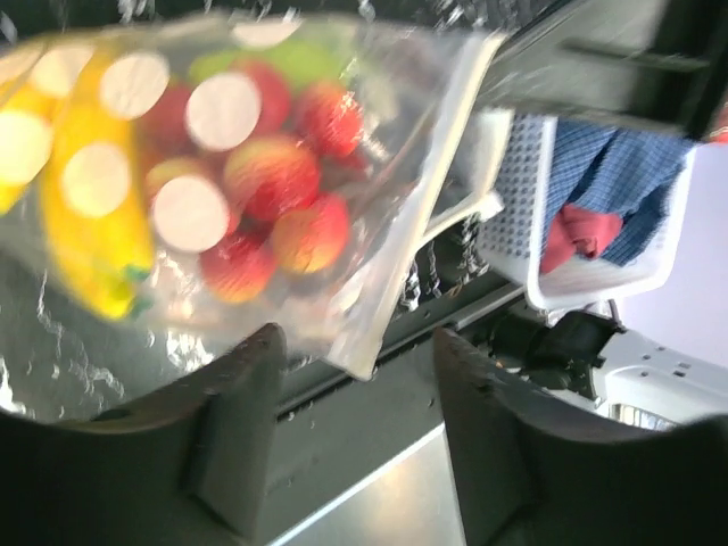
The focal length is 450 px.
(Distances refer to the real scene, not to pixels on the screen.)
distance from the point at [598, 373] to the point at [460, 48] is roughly 38.5 cm
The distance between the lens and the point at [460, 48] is 14.4 cm.
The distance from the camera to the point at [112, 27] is 28.4 cm.
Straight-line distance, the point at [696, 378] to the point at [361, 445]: 32.2 cm.
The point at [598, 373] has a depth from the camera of 42.9 cm.
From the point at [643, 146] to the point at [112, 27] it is 46.4 cm.
